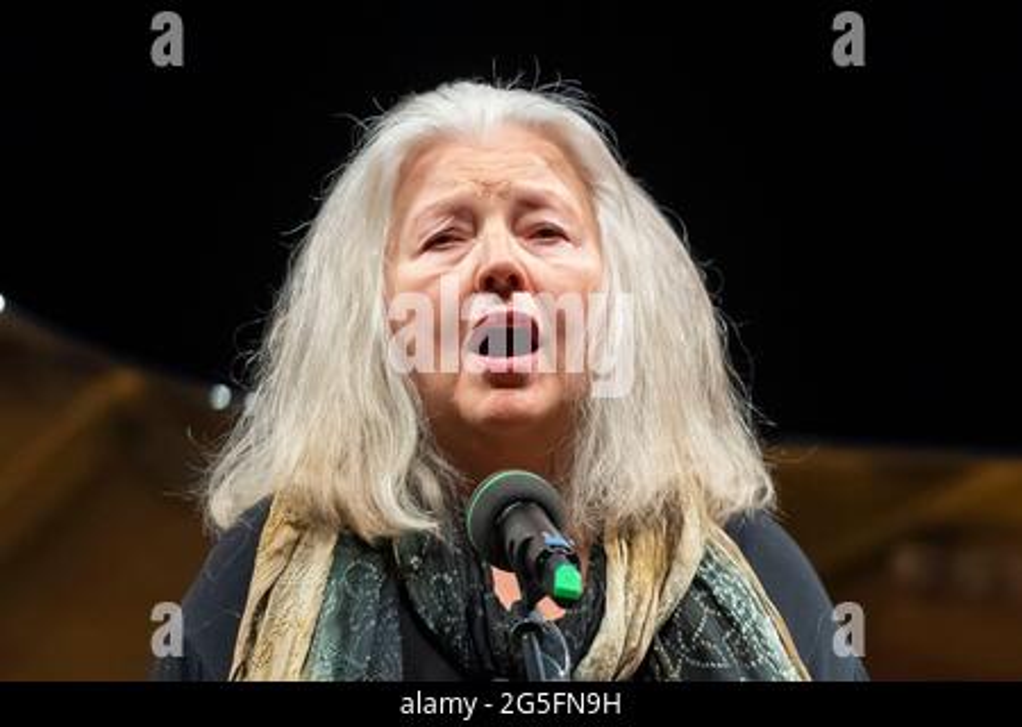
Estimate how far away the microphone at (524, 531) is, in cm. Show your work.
Opposite edges: (528, 471), (528, 607)
Real span across the line of sight ≈ 7.0 cm
Span in the image = 607 − 471 = 136 px
Focal length ≈ 3120 px
Depth = focal length × real span ÷ span in the image = 3120 × 7.0 ÷ 136 = 160.6 cm
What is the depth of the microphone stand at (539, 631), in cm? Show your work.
Opposite edges: (524, 586), (551, 681)
Real span across the line of sight ≈ 5.0 cm
Span in the image = √((551 − 524)² + (681 − 586)²) = 99 px
Depth = focal length × real span ÷ span in the image = 3120 × 5.0 ÷ 99 = 157.6 cm
